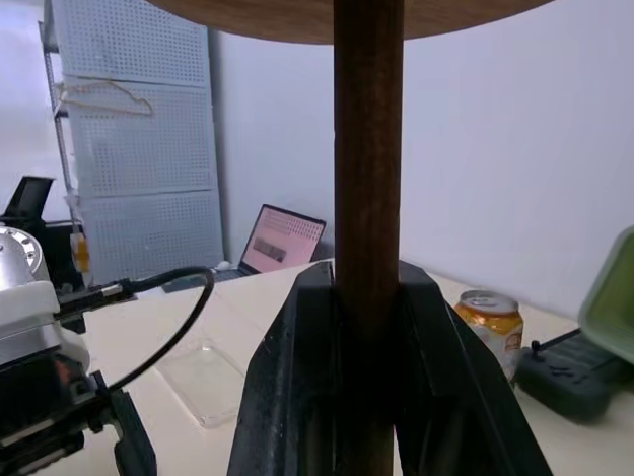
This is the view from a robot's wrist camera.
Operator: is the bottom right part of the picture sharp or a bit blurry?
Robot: it's a bit blurry, especially around the green container and the dark object.
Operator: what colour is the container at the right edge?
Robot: green
Operator: I'd like the distance from the camera to the wooden pole at pixel 368,197.
Robot: 7.1 cm
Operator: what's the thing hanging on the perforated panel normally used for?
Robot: hanging up clothes
Operator: I'm wondering how far the wooden pole at pixel 368,197 is from pixel 31,436.
Robot: 18.8 cm
Operator: what depth is pixel 529,361 at
Robot: 42.7 cm
